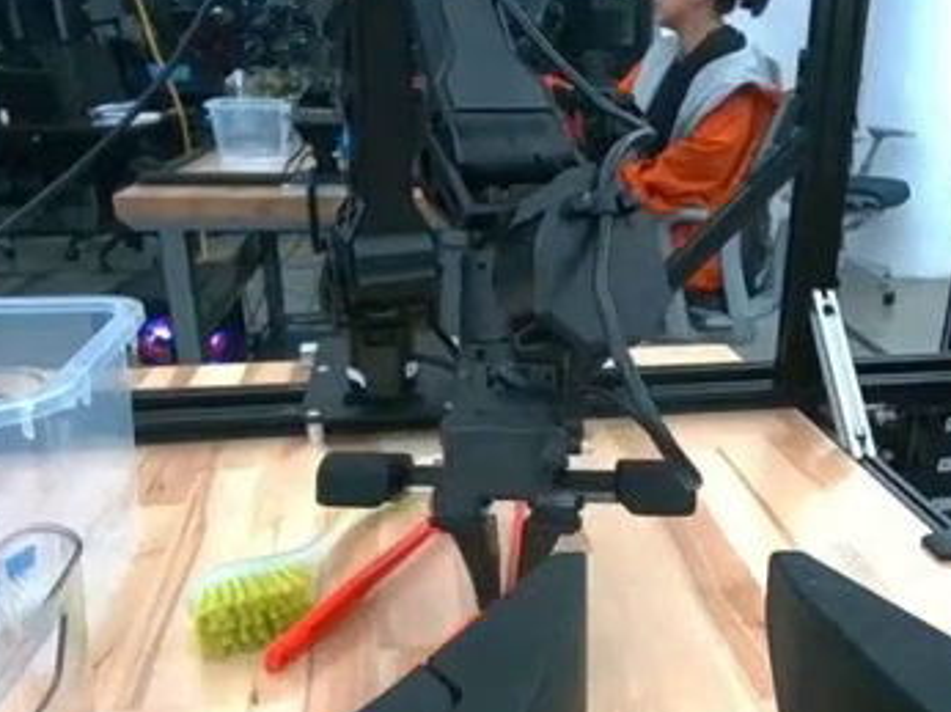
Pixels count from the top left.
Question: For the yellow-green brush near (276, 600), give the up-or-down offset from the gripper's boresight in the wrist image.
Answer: 7.1 in down in the tool frame.

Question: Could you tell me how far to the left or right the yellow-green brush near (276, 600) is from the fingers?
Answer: Should be 7.2 in left.

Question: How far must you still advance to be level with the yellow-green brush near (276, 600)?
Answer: That'd be 12.3 in.

